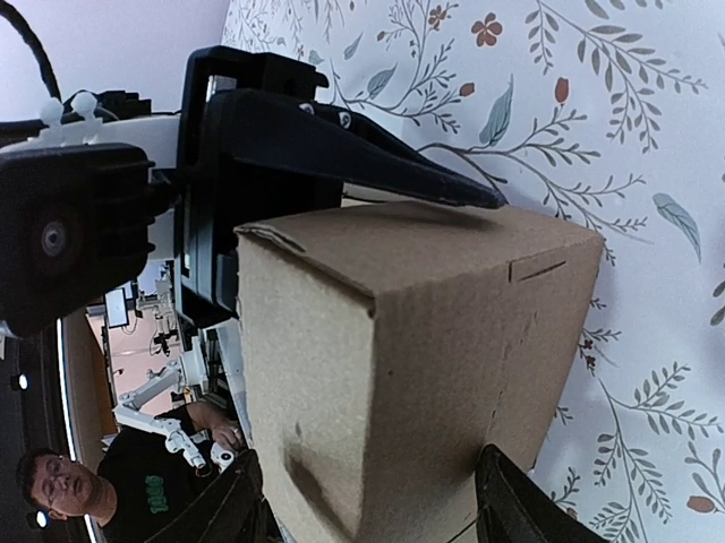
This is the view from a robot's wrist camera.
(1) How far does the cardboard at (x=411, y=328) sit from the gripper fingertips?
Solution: 5.2 cm
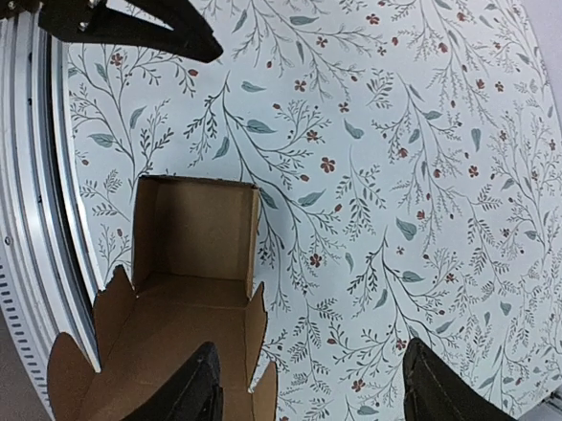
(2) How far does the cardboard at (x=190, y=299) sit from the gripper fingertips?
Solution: 22.0 cm
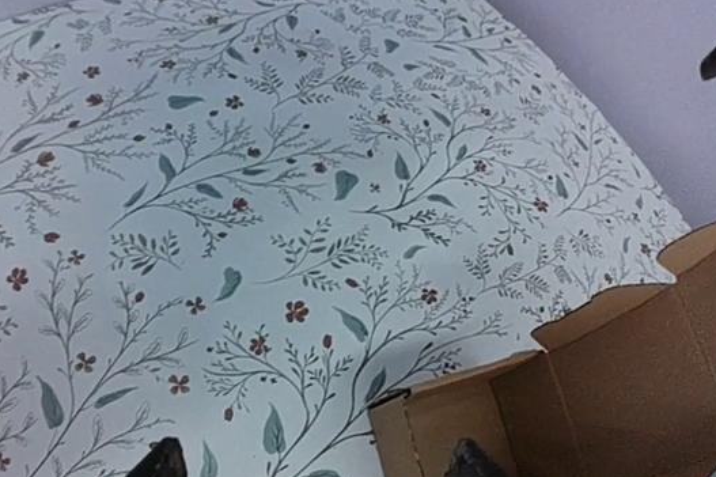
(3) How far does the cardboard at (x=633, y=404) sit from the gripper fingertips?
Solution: 22.8 cm
